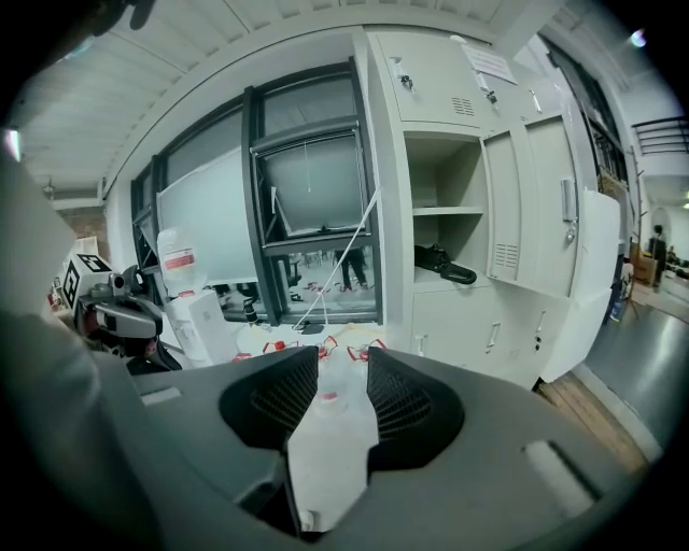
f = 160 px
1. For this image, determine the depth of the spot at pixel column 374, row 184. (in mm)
~972 millimeters
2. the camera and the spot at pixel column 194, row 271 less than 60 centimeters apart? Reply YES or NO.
NO
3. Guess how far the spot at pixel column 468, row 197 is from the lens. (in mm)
~469 millimeters
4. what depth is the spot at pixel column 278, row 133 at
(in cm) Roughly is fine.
~96 centimeters
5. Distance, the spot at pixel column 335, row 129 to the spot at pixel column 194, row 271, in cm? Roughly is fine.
~136 centimeters
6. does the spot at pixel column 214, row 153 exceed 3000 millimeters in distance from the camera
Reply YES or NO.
NO
